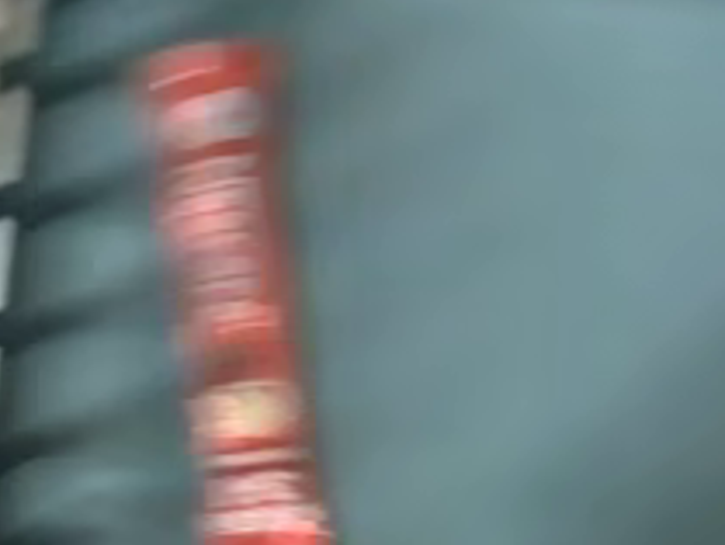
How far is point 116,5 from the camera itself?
0.34 meters

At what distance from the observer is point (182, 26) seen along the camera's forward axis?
1.113 feet

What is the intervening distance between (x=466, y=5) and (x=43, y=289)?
0.15m

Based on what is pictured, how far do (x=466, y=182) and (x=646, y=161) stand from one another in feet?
0.18

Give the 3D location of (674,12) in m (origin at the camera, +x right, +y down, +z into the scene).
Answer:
(0.094, -0.078, 0.345)

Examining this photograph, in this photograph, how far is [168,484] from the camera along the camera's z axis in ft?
1.10

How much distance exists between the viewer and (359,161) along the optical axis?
13.42 inches

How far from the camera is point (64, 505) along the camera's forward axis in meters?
0.33

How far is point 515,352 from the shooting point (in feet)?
1.11

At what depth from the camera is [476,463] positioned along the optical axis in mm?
338

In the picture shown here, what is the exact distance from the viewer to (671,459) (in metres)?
0.34

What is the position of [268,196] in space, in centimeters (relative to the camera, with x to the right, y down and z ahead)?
(-2.7, -2.2, 33.5)

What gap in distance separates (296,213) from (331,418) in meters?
0.06

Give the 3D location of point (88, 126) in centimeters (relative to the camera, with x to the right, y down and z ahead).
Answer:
(-8.0, -4.2, 33.4)

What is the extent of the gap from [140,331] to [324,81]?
92mm

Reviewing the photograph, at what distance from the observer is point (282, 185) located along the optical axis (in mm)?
339

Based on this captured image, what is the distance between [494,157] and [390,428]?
87 millimetres

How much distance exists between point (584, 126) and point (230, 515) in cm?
15.7
